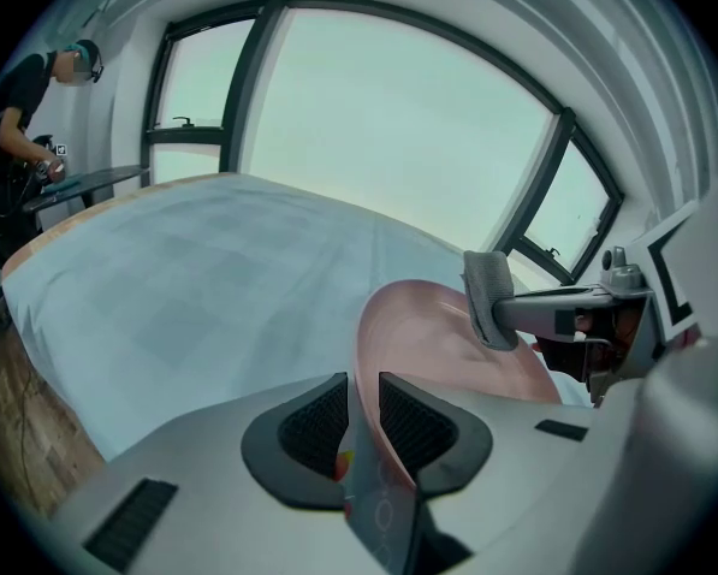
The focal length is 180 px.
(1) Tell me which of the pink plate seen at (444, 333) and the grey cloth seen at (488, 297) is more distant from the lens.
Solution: The pink plate.
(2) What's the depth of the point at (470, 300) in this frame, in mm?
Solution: 160 millimetres.
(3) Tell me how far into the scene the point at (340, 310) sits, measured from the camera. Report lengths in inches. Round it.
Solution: 7 inches.
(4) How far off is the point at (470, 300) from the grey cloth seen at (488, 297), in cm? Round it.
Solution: 2 centimetres.
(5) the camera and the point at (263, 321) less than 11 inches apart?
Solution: Yes.
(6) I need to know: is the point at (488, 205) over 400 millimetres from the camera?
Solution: Yes.
